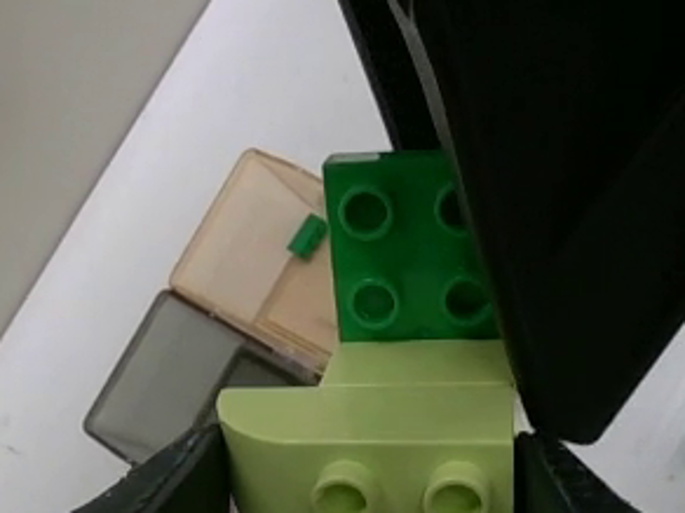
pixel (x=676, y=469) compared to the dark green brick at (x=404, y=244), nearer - the dark green brick at (x=404, y=244)
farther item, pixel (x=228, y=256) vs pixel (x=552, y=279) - pixel (x=228, y=256)
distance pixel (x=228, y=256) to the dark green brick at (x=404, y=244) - 12.7 inches
